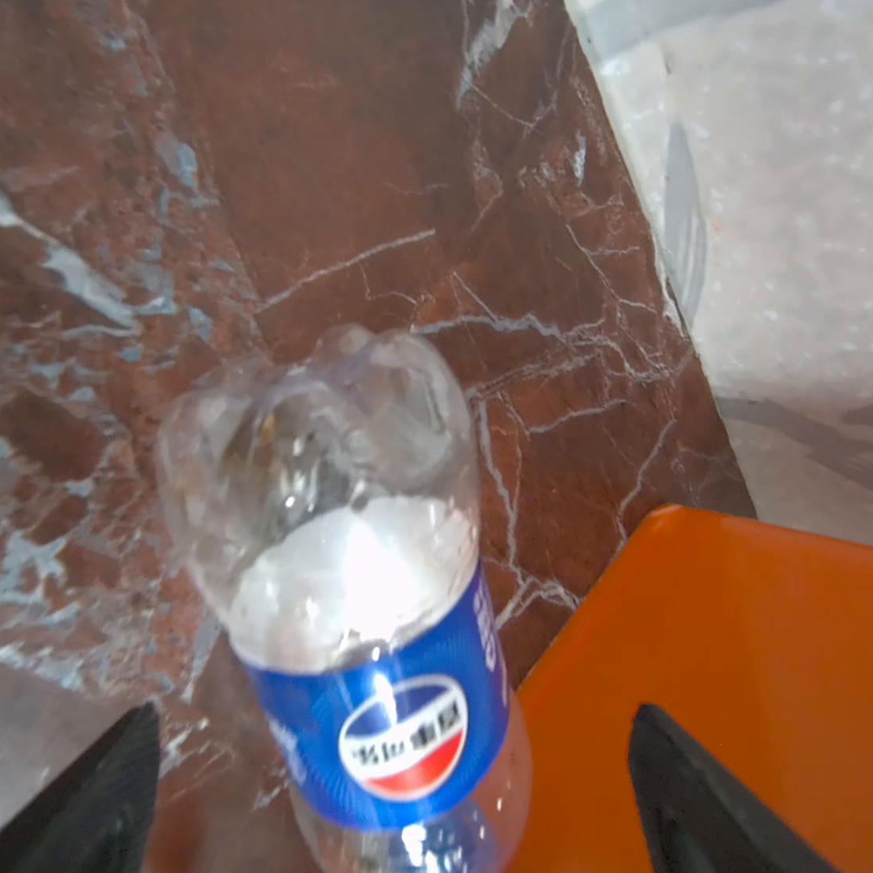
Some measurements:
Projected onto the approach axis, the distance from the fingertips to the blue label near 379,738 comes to 7 mm.
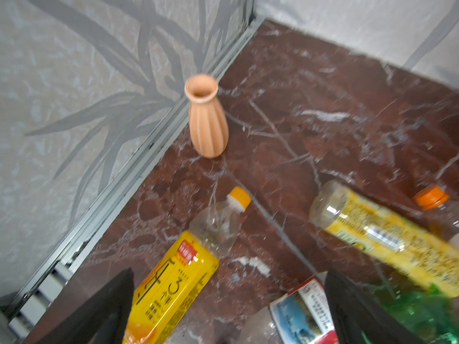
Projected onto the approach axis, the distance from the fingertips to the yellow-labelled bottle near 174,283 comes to 79 mm.
